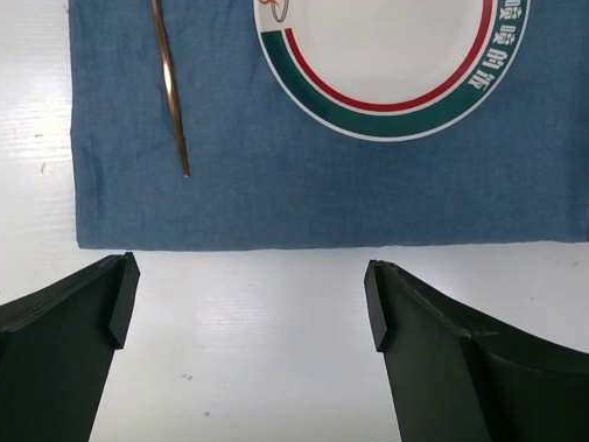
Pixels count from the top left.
Operator: Estimate how far from the lens point 222,195 is.
Options: 21.2cm | 62.4cm | 36.4cm
Robot: 36.4cm
Operator: From this vantage point, how far off is point 211,384?
Options: 121.2cm | 69.8cm | 40.2cm | 210.5cm
Robot: 40.2cm
Operator: Find out if point 489,224 is farther than 50cm from the camera
Options: No | Yes
Robot: No
Operator: How far does point 528,216 lie from the point of view of this shot?
Options: 38.9cm | 25.4cm
Robot: 38.9cm
Operator: Distance of point 493,156 relative to point 250,172?
Options: 10.8cm | 19.7cm
Robot: 19.7cm
Operator: How far do you reckon point 222,195 is from point 267,348?
Options: 3.3cm | 6.8cm | 14.0cm | 28.8cm
Robot: 14.0cm
